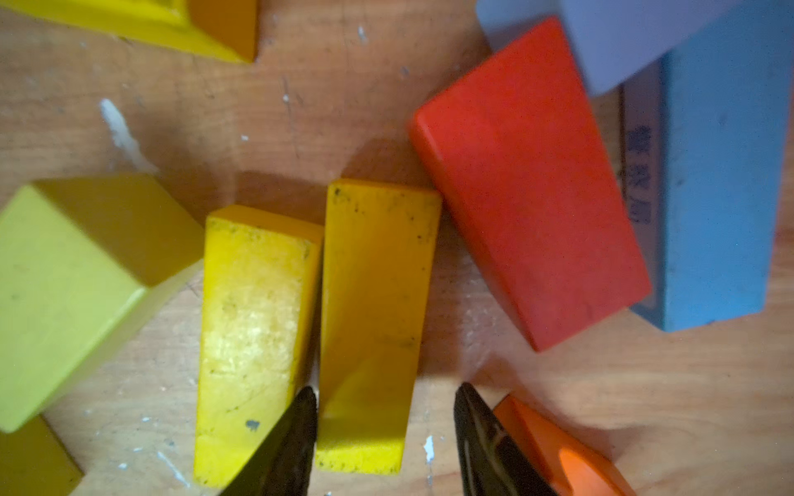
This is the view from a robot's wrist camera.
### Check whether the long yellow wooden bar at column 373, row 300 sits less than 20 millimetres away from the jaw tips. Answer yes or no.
No.

